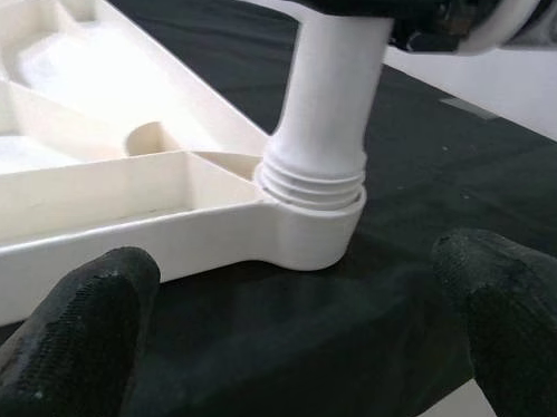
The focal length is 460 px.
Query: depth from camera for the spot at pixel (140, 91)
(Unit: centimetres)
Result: about 35.1 cm
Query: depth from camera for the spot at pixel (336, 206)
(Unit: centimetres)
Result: about 20.9 cm
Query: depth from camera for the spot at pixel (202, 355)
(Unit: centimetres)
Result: about 17.4 cm
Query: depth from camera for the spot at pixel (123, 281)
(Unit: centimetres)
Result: about 8.2 cm
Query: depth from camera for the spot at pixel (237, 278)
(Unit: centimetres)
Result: about 21.3 cm
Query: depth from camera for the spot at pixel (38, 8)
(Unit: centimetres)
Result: about 44.1 cm
